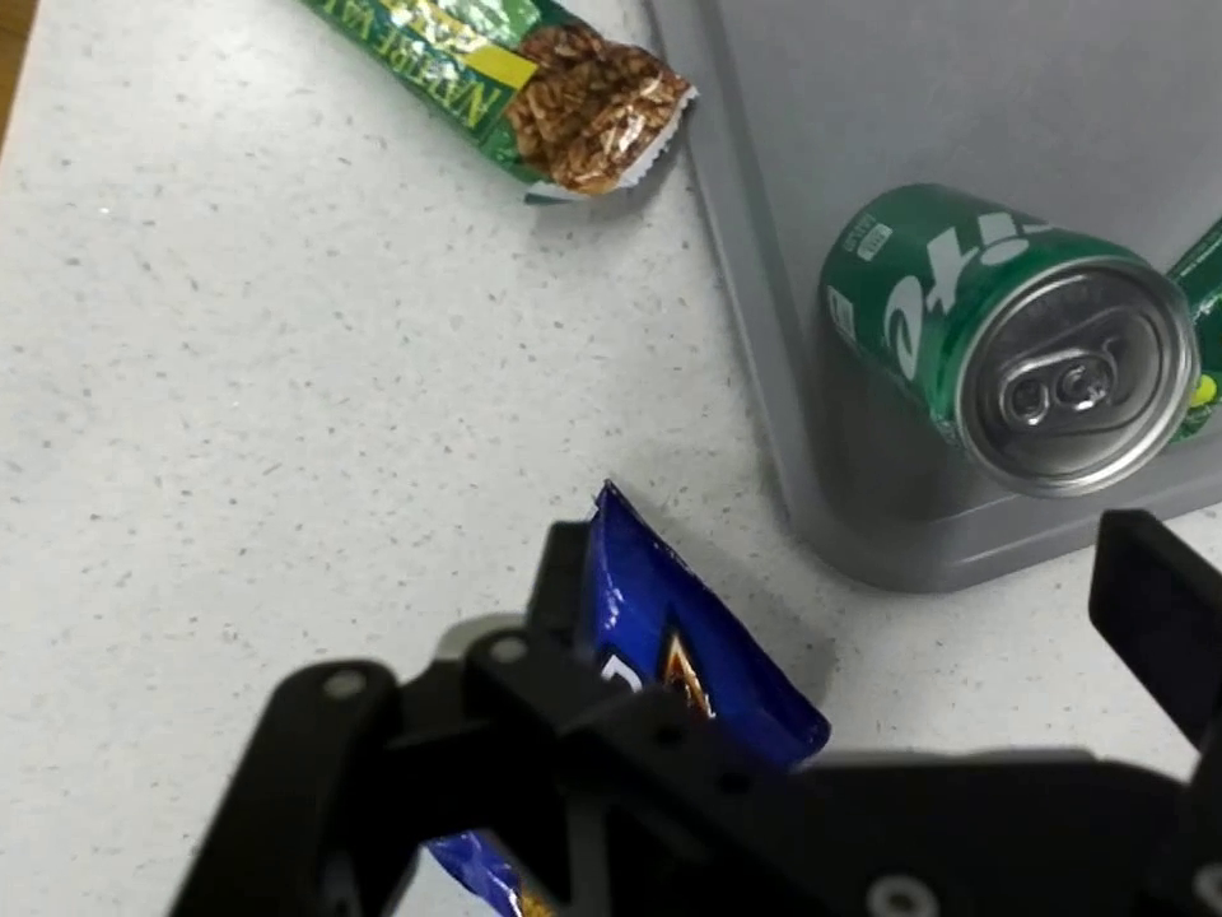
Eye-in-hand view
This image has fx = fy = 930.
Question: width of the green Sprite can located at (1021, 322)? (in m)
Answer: Roughly 0.050 m

